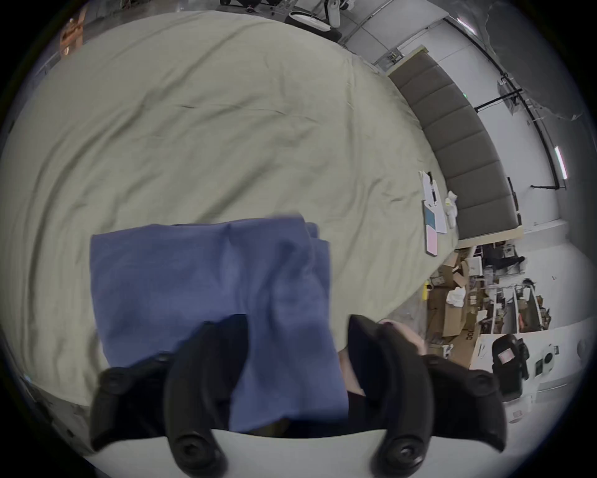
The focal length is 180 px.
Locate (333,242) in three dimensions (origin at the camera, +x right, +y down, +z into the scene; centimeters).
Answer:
(4.8, 0.4, 24.0)

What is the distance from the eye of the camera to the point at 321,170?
9.89 inches

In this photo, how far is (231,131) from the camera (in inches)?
7.46

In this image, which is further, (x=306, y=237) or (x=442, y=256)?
(x=442, y=256)

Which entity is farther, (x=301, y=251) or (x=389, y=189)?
(x=389, y=189)

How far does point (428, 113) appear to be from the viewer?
615mm

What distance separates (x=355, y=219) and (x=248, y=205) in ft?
0.550

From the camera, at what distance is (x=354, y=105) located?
354 mm

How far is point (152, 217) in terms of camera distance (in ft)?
0.446

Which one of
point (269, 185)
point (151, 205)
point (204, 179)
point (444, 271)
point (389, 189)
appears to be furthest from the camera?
point (444, 271)

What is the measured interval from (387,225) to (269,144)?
259mm

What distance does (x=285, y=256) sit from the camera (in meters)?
0.181

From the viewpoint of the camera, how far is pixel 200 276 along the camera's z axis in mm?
143

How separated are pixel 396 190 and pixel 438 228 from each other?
11.06 inches

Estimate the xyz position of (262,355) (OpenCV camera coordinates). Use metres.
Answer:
(-0.036, 0.116, 0.150)

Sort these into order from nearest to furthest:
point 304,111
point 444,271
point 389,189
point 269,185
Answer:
1. point 269,185
2. point 304,111
3. point 389,189
4. point 444,271

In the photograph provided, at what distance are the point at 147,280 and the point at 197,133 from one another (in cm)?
17.5

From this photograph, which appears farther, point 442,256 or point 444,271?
point 444,271

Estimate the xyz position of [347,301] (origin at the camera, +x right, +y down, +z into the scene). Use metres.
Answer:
(0.071, 0.089, 0.239)

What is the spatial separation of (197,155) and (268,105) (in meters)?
0.147

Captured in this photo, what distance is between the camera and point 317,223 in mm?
232

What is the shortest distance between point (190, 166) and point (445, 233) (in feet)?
2.521

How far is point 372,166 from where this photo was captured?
328mm
